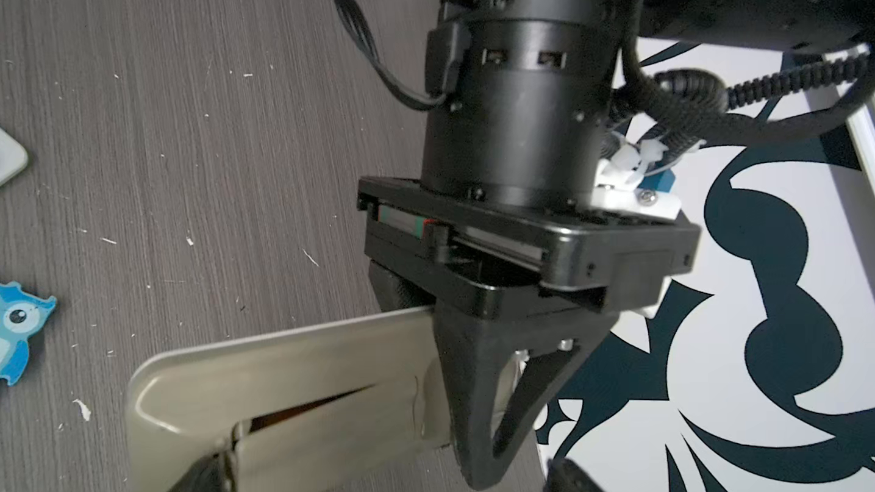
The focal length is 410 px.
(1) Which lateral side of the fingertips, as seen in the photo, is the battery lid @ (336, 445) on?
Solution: Left
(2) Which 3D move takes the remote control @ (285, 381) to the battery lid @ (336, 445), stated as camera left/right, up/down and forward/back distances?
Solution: 1.2 centimeters to the right; 2.0 centimeters down; 0.9 centimeters forward
